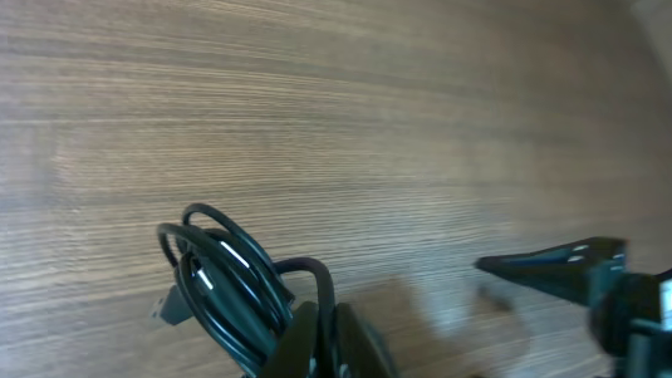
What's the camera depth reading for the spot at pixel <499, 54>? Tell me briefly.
0.483 m.
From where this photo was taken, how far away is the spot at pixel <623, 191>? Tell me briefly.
Maybe 0.502 m.
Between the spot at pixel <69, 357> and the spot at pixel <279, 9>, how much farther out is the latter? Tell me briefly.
About 0.146 m.
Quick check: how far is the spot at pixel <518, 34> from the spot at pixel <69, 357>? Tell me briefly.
Estimated: 0.563 m.
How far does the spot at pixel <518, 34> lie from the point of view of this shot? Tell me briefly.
Approximately 0.521 m.
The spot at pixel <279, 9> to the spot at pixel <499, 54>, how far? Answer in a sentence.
I get 0.279 m.
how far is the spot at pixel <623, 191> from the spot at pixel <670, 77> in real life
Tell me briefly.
Estimated: 0.370 m.
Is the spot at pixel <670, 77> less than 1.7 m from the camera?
yes
